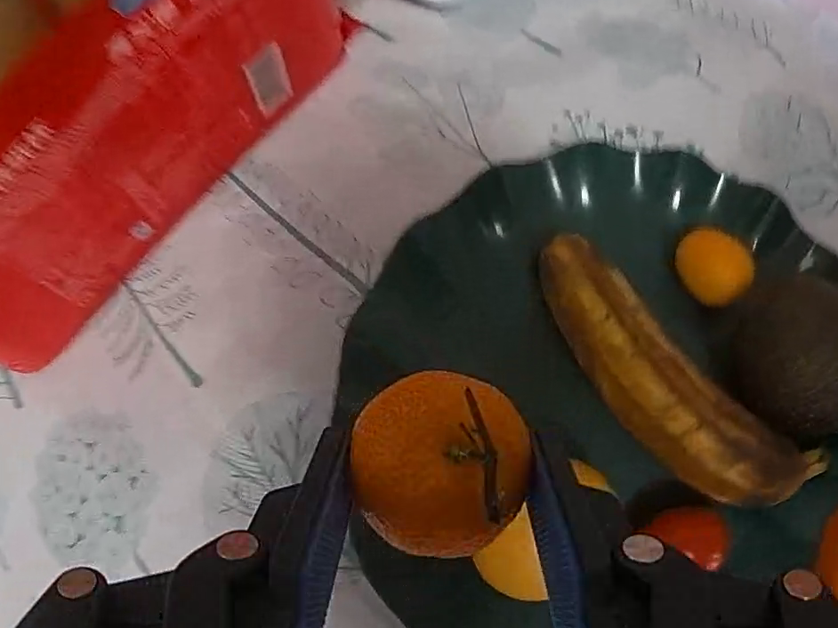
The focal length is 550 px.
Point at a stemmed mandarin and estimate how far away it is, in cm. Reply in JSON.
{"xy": [435, 461], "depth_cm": 9.7}
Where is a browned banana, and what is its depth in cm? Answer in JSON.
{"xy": [657, 372], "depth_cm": 17.7}
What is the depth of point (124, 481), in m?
0.222
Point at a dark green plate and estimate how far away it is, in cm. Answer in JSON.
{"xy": [479, 256], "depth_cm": 23.0}
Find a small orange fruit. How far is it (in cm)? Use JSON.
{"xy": [713, 265], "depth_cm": 20.4}
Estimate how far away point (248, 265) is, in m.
0.259
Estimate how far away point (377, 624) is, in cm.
19.1
